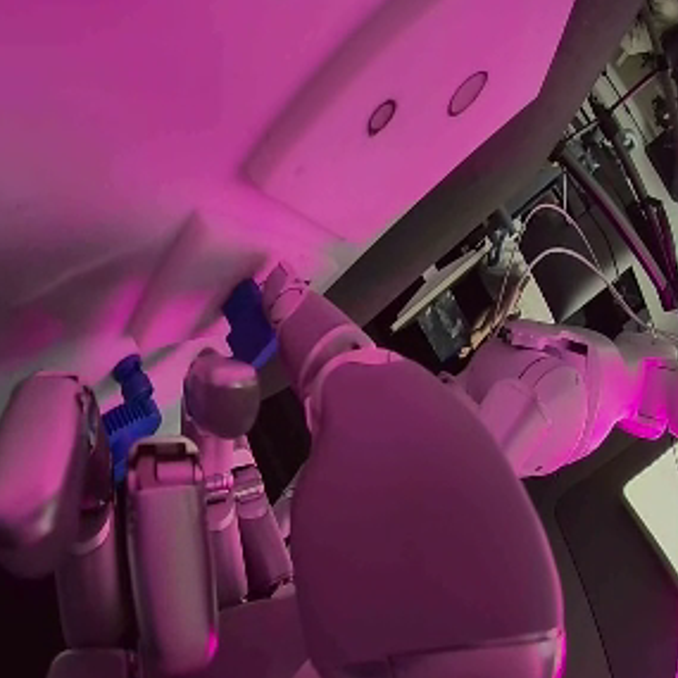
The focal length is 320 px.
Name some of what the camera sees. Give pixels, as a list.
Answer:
- board (98, 55)

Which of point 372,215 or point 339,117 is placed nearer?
point 339,117

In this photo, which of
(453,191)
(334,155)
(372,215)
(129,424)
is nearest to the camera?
(334,155)

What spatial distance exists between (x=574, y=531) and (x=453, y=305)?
1.557 m

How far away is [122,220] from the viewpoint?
0.068 metres

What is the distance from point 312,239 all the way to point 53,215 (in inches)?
4.59

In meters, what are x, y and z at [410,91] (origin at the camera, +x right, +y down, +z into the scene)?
(0.025, -0.068, 0.099)

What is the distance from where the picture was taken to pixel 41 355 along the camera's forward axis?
0.072 m

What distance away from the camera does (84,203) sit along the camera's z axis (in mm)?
56

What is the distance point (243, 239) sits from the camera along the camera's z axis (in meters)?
0.110

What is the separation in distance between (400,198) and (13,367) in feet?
0.637

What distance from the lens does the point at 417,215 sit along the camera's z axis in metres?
0.264

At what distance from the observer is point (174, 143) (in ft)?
0.215

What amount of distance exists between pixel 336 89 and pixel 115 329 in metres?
0.095

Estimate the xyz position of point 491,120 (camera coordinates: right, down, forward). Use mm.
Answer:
(93, -109, 174)

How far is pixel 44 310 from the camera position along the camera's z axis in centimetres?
6.4

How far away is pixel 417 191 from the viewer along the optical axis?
198 millimetres

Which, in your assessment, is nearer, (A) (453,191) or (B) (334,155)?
(B) (334,155)
